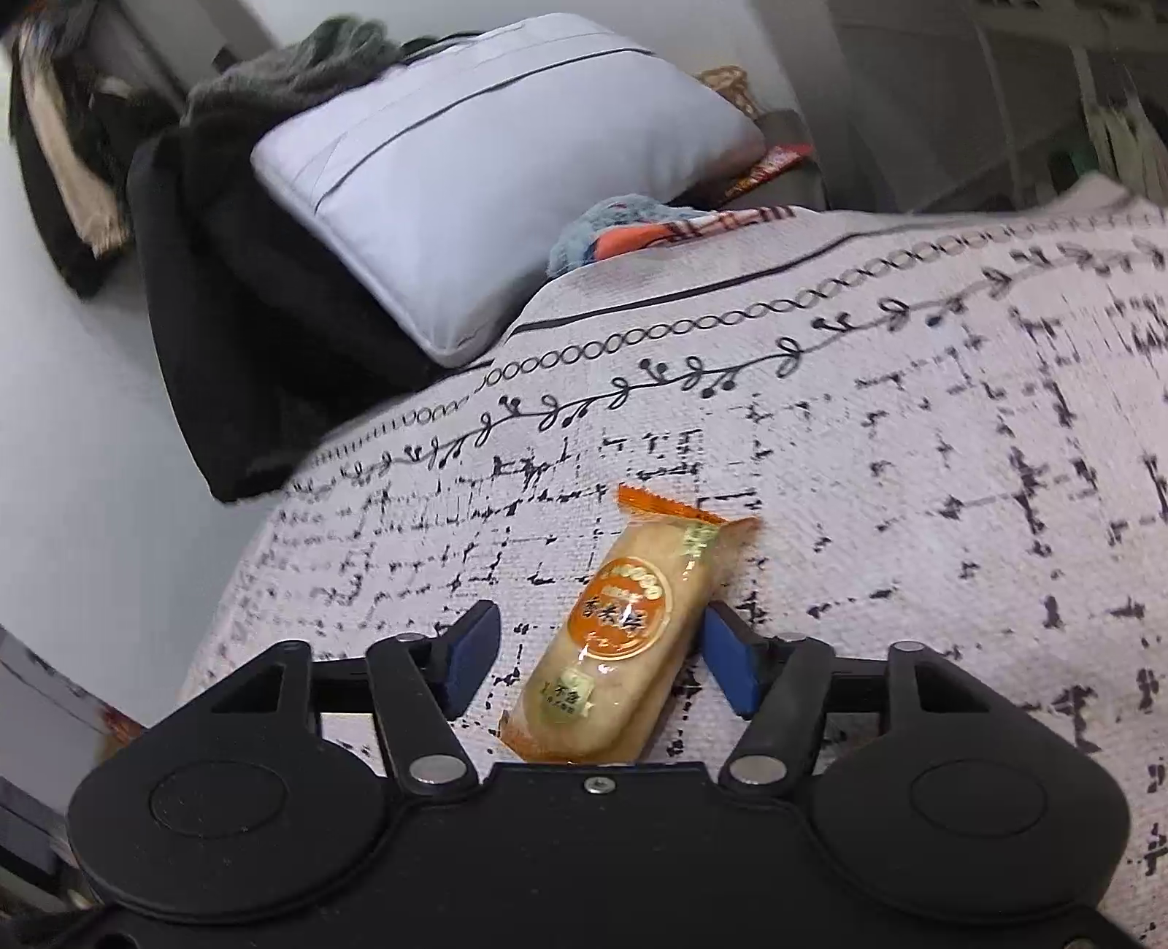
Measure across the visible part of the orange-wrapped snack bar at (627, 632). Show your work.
Real size ~ 3.0 cm
Edge pixels: (575, 606), (683, 660)
Size in pixels = sqrt((683 - 575)**2 + (660 - 606)**2) = 121 px
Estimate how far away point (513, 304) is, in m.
0.319
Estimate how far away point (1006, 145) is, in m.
0.401
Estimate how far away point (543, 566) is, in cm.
20.2
